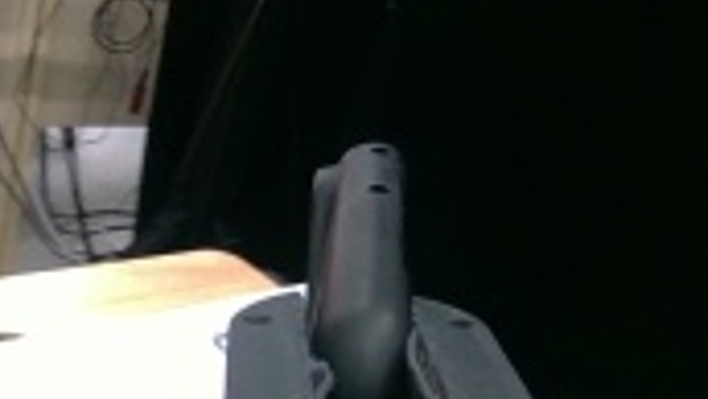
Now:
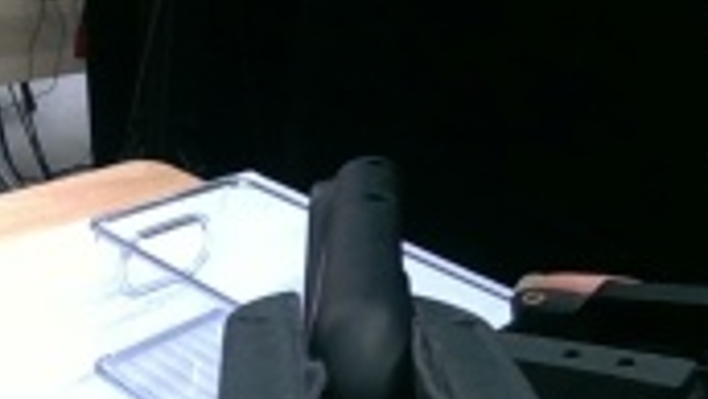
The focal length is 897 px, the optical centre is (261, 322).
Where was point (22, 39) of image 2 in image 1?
[83, 86]
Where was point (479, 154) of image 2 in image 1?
[506, 274]
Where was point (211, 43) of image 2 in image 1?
[266, 124]
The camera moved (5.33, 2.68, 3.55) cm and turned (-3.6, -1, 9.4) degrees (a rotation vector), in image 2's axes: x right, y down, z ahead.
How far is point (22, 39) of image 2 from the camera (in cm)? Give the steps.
In image 1: (83, 86)
Lens distortion: small
Corrected for the turn = (83, 86) rotated by (3.6, 1, -9.4) degrees = (55, 58)
Parallax in x = 55 - 22 = 33 px
Pixels from centre = 55 - 261 = -206 px
Depth = (focal length · move right - pixels from centre · move ahead) / parallax = (897 · 5.33 - (-206) · 3.55) / 33 = (4781.01 - (-731.3)) / 33 = 5512.31 / 33 = 167.0 cm
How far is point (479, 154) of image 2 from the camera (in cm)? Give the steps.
In image 1: (506, 274)
Lens distortion: small
Corrected for the turn = (506, 274) rotated by (3.6, 1, -9.4) degrees = (509, 176)
Parallax in x = 509 - 479 = 30 px
Pixels from centre = 509 - 261 = 248 px
Depth = (focal length · move right - pixels from centre · move ahead) / parallax = (897 · 5.33 - 248 · 3.55) / 30 = (4781.01 - 880.4) / 30 = 3900.61 / 30 = 130.0 cm
